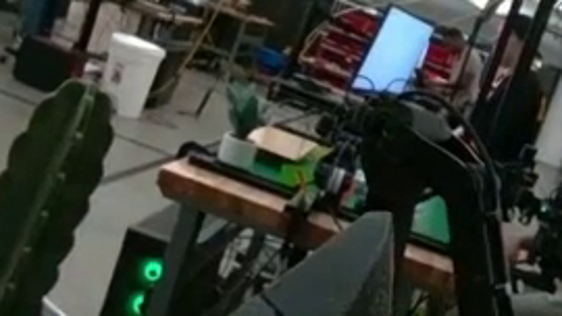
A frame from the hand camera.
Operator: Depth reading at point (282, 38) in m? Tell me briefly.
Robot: The range from the camera to point (282, 38) is 5.9 m.
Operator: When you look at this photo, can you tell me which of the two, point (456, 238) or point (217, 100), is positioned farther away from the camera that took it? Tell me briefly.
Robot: When point (456, 238) and point (217, 100) are compared by camera distance, the farther is point (217, 100).
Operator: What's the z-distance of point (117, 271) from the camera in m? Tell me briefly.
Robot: The camera is separated from point (117, 271) by 2.3 m.
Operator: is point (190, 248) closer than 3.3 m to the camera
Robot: Yes.
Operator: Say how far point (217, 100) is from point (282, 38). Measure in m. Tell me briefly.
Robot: The 3D distance between point (217, 100) and point (282, 38) comes to 0.8 m.
